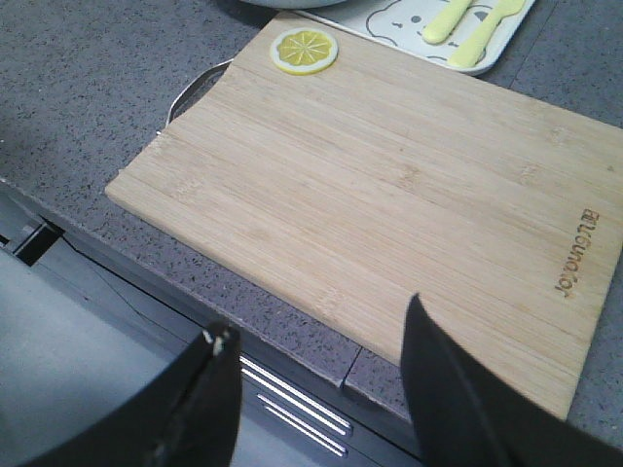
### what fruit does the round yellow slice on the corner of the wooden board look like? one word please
lemon

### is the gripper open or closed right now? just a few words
open, holding nothing

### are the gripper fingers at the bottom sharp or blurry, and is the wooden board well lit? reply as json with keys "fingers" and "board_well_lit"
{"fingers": "blurry", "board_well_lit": true}

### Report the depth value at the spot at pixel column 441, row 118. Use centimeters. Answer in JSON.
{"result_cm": 37.3}

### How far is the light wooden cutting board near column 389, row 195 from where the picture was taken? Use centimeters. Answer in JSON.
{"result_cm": 33.8}

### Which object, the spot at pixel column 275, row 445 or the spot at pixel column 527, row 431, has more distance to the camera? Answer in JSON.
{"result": "spot at pixel column 275, row 445"}

